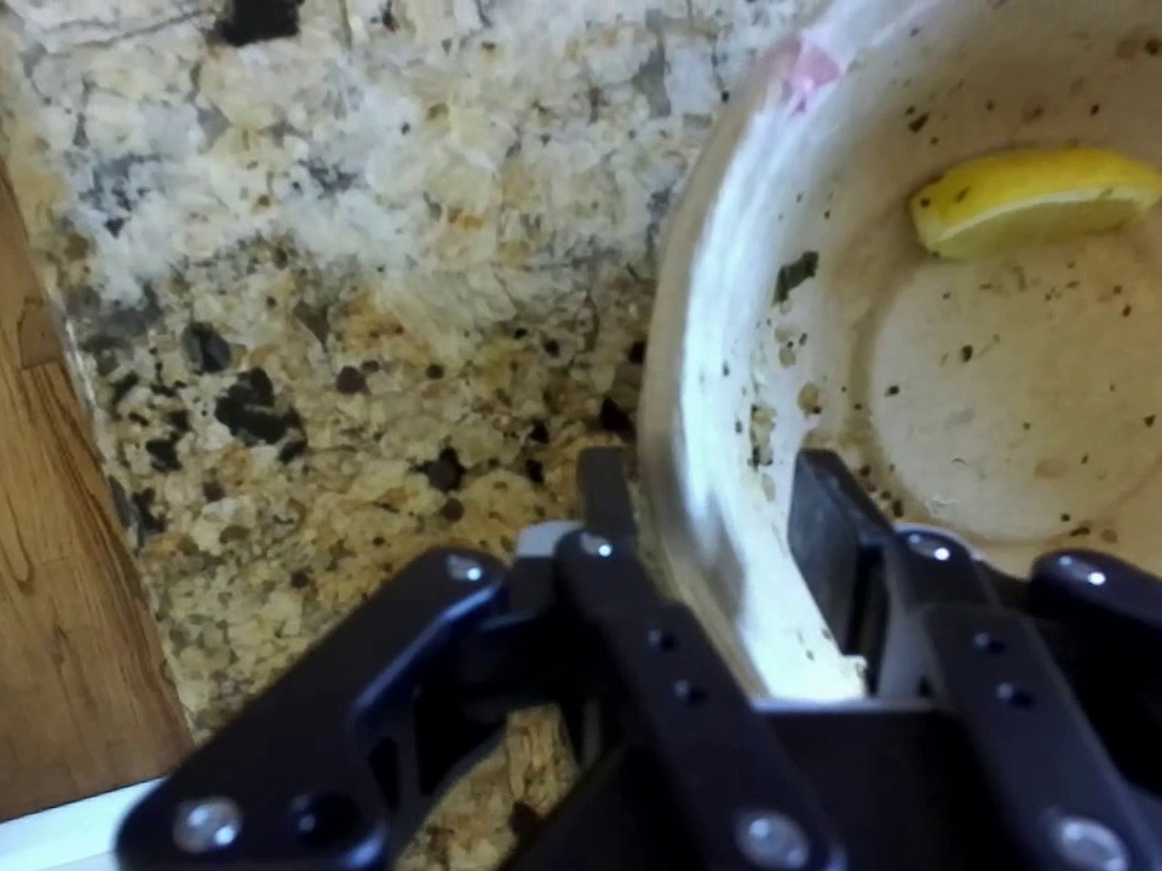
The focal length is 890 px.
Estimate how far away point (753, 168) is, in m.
0.161
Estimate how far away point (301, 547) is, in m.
0.231
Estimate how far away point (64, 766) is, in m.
1.221
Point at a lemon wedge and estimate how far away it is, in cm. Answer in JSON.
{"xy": [1037, 198], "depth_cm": 20.2}
